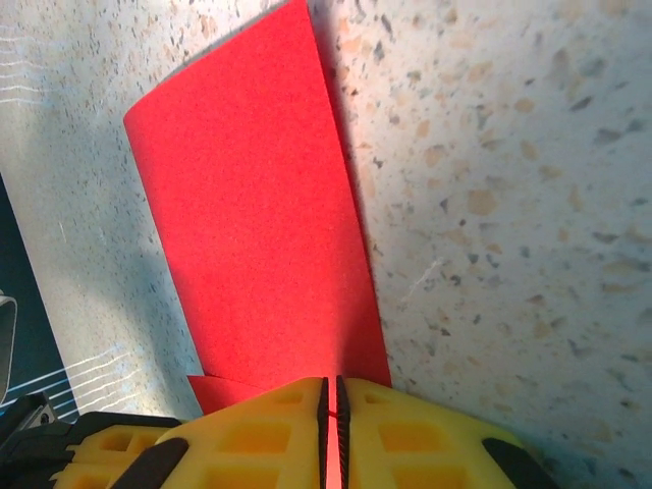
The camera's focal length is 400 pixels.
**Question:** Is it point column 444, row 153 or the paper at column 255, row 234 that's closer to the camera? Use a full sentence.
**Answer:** Point column 444, row 153 and the paper at column 255, row 234 differ in depth, and the closer of them is point column 444, row 153.

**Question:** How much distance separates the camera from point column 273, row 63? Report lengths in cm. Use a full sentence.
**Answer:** In camera coordinates, point column 273, row 63 has a depth of 8.2 cm.

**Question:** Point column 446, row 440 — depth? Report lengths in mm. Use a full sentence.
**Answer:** Along the camera's viewing axis, point column 446, row 440 is 64 mm out.

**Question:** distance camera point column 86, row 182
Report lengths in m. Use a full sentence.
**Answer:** Point column 86, row 182 appears at a camera distance of 0.226 m.

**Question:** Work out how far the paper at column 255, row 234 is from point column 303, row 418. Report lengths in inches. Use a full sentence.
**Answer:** distance from the paper at column 255, row 234 to point column 303, row 418 is roughly 2.0 in

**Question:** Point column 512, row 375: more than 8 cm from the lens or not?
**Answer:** No.

